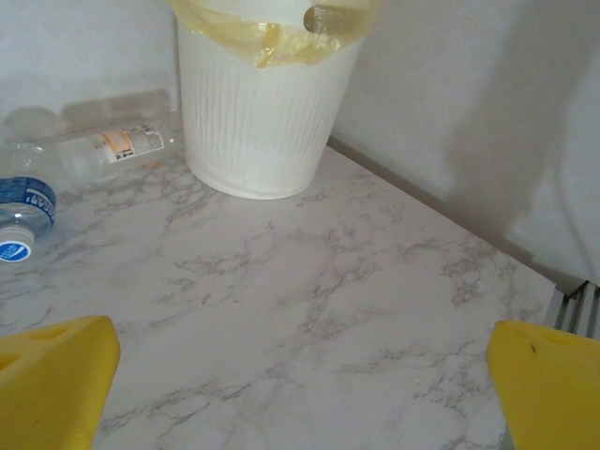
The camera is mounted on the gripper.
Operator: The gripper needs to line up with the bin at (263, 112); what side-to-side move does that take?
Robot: Left by 0.05 meters.
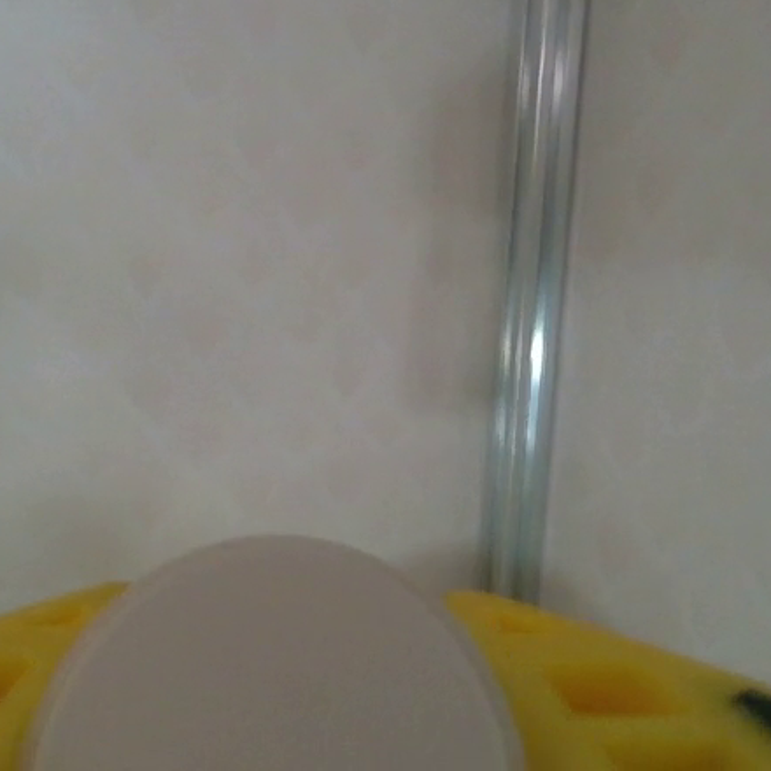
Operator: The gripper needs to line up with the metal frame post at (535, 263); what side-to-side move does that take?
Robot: Right by 0.16 meters.
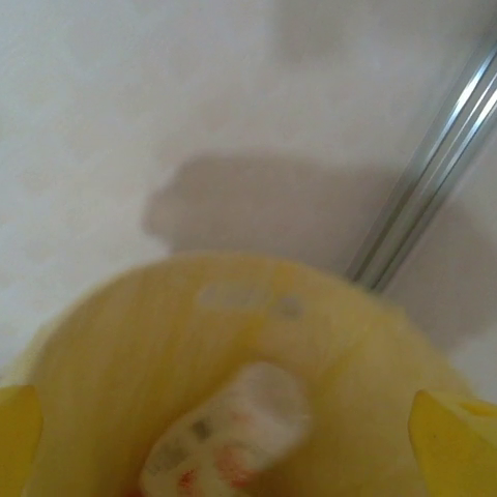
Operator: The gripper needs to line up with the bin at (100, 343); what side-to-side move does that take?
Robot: Left by 0.08 meters.
